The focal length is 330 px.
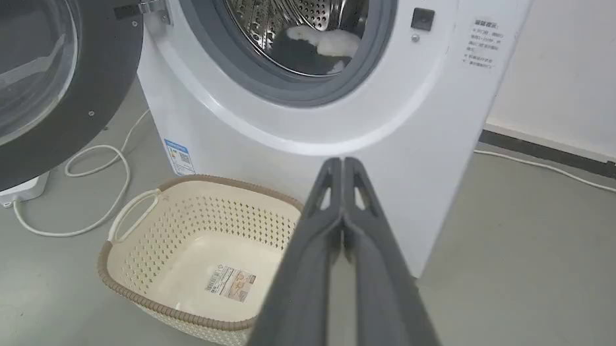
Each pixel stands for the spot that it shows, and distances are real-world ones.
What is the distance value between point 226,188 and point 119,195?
35.3 cm

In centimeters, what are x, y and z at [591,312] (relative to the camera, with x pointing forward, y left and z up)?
(56.6, -52.8, -26.3)

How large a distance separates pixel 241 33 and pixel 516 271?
2.310ft

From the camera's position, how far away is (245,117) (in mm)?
579

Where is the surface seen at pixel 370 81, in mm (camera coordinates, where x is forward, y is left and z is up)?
(414, -82, 121)

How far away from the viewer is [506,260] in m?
0.651

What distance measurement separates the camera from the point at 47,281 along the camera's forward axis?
2.144 feet

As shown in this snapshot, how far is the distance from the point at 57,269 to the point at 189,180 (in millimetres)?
324

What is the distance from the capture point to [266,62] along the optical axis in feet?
1.868

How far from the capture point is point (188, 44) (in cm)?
54.0

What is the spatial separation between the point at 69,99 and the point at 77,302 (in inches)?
15.06

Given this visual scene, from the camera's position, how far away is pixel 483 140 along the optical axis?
0.913 metres

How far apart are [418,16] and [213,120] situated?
1.334 feet

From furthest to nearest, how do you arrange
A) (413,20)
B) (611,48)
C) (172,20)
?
(611,48) > (172,20) > (413,20)

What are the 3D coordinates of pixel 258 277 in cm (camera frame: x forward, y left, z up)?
(63.9, 9.4, -19.8)

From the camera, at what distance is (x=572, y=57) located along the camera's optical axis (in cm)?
68.1

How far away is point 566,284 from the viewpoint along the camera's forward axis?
0.606m

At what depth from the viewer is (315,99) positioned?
477 millimetres

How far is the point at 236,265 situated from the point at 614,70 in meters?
0.937

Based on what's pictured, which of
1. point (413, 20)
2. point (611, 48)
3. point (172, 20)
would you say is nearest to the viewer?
point (413, 20)

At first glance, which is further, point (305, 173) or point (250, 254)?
point (250, 254)

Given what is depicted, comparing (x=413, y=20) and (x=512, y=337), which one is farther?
(x=512, y=337)

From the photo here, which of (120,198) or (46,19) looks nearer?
(46,19)
